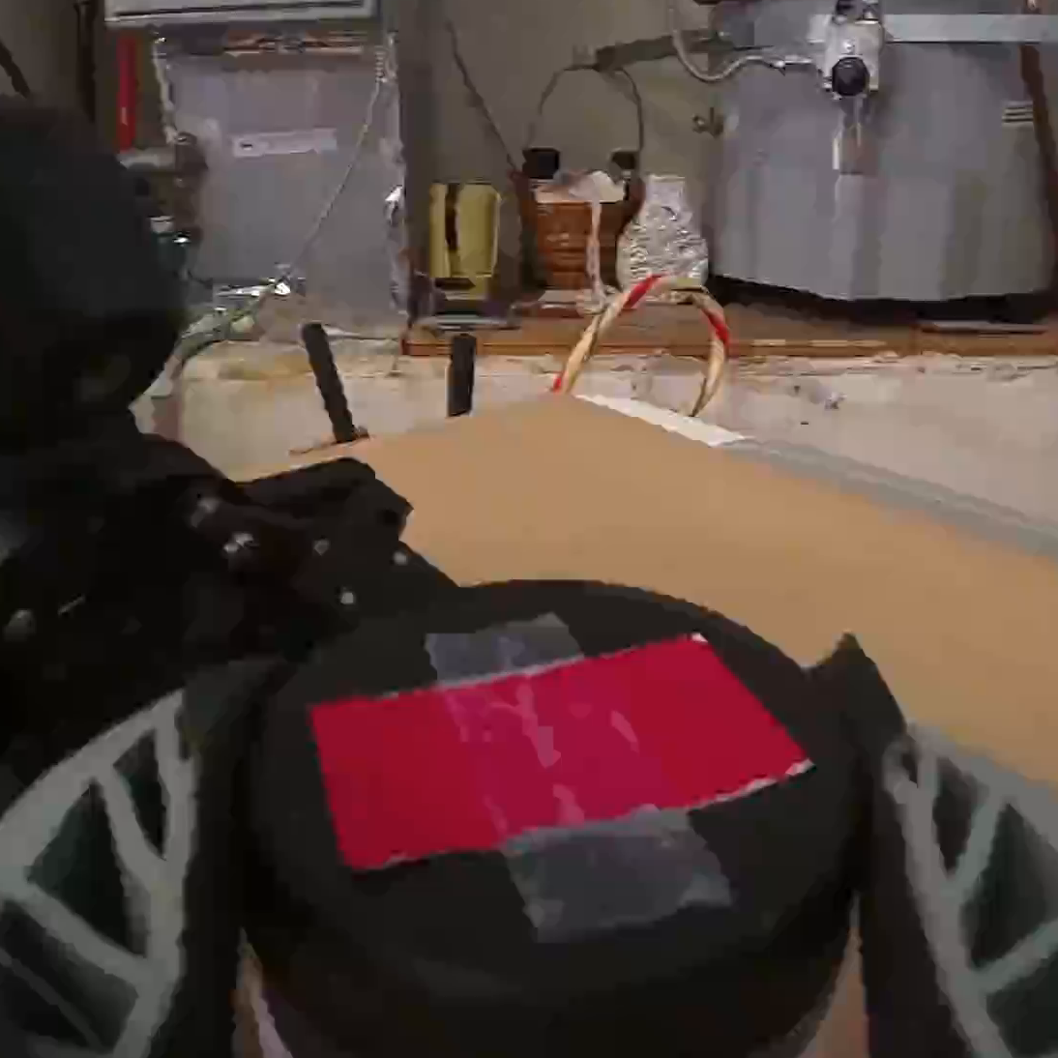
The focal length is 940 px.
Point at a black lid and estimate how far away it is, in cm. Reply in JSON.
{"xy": [418, 968], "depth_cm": 8.0}
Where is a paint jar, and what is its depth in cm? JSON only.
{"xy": [555, 821], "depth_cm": 9.5}
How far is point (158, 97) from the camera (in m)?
1.372
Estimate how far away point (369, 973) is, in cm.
8.2
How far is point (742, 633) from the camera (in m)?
0.120
